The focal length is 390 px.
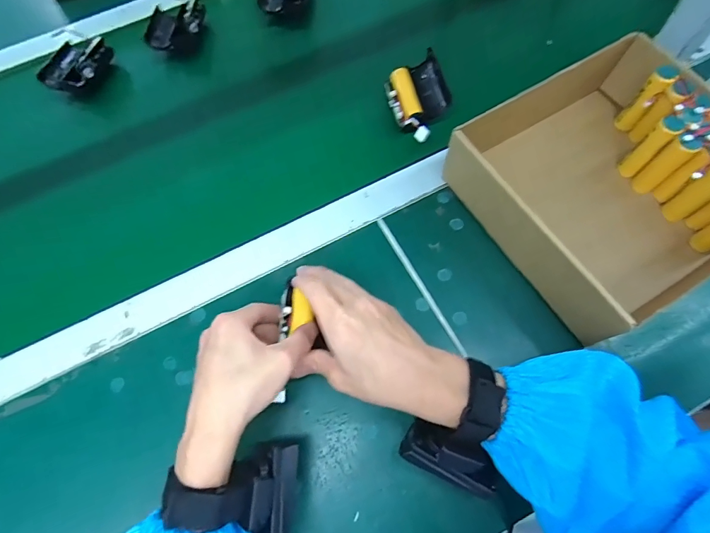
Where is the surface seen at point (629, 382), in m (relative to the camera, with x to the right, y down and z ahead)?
(0.194, 0.082, 0.280)

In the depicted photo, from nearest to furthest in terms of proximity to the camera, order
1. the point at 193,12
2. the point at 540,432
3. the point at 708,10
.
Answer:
the point at 540,432
the point at 708,10
the point at 193,12

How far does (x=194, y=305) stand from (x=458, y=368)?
26.6 cm

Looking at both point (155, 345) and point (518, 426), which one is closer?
point (518, 426)

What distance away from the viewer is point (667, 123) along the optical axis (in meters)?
0.377

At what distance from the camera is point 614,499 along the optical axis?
0.852 feet

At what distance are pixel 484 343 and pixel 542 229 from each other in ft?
0.383

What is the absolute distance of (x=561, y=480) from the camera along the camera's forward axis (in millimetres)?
253

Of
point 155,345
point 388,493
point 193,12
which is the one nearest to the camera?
point 388,493

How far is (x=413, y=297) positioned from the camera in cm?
40.1

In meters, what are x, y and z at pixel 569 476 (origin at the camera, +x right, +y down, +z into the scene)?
(0.137, 0.134, 0.253)

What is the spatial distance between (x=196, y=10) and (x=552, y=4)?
0.971 m

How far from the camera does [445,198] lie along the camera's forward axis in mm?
432

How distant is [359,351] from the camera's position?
0.289 metres

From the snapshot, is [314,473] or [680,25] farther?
[680,25]

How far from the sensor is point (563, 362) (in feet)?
0.984

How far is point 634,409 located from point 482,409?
0.333ft

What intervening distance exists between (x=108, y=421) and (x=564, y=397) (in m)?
0.382

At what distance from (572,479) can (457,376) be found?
0.302 ft

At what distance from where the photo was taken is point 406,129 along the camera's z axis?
0.464 m

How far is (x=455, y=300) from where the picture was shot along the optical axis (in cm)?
39.5

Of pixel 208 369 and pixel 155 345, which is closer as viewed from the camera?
pixel 208 369

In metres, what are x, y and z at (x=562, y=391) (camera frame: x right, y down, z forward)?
(0.144, 0.086, 0.274)
